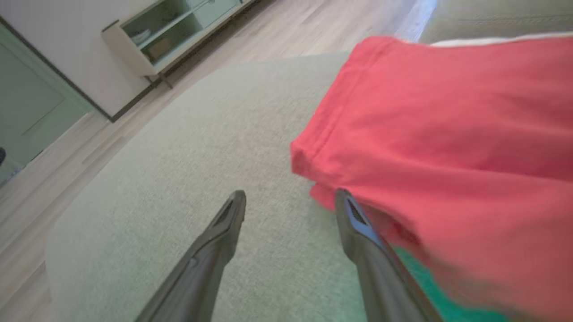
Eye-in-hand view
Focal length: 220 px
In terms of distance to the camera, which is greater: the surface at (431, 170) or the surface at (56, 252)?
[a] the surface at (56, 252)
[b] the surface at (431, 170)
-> a
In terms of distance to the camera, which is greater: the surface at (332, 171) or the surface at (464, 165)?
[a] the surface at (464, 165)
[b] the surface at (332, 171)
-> b
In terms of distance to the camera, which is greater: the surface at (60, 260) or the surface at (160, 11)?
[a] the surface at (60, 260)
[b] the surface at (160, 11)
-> b
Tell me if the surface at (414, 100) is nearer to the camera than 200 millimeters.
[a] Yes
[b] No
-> a
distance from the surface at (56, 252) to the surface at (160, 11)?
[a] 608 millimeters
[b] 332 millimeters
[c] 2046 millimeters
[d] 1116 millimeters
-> c
